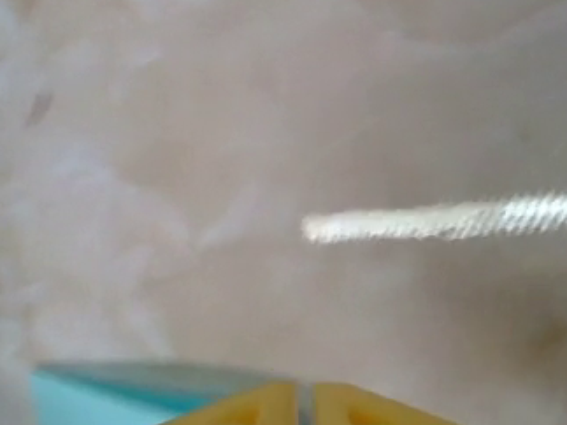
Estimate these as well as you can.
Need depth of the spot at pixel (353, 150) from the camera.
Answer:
11.6 centimetres
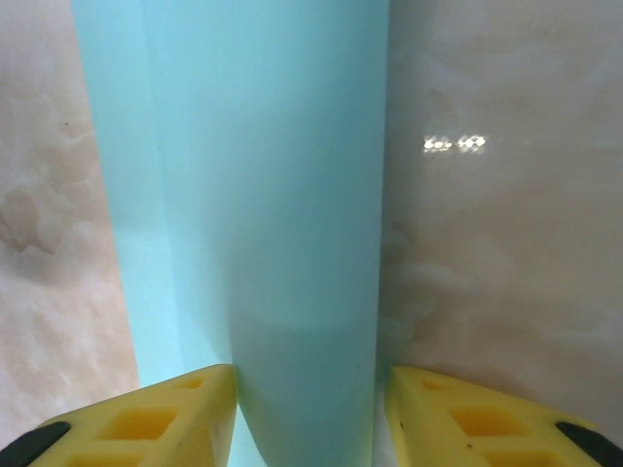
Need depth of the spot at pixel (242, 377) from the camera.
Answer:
10.1 centimetres
